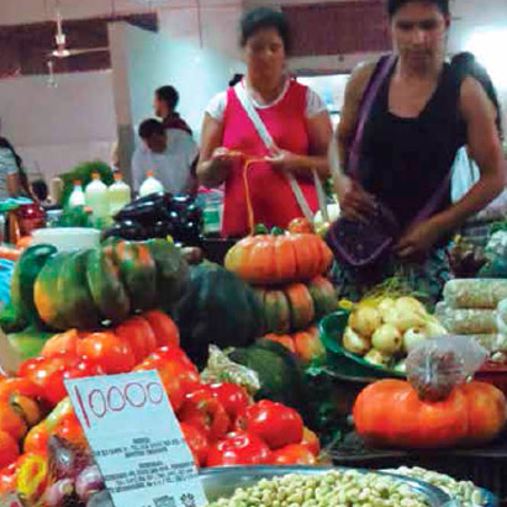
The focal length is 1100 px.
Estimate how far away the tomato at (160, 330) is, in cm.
257.2
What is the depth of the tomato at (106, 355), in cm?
220.9
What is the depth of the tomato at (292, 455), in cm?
199.7
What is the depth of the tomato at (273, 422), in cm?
206.6
